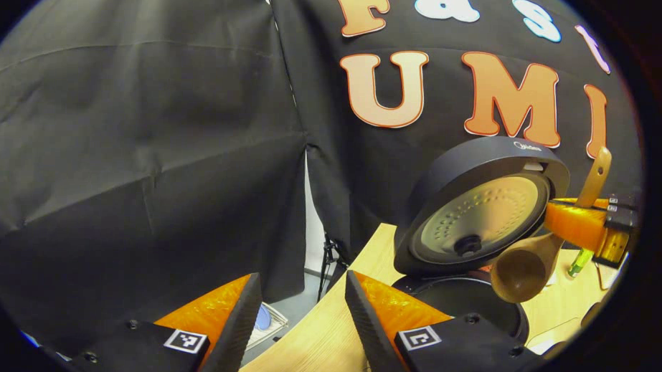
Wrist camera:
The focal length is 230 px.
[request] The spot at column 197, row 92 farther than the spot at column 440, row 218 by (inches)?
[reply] About 10.1 inches
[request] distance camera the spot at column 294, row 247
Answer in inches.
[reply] About 43.6 inches
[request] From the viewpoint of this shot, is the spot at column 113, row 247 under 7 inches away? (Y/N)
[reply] N
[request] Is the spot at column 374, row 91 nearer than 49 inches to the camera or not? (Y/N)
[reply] Y
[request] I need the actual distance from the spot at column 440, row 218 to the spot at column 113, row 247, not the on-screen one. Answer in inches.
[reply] About 23.9 inches
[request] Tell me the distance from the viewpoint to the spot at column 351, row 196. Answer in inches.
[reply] About 41.6 inches
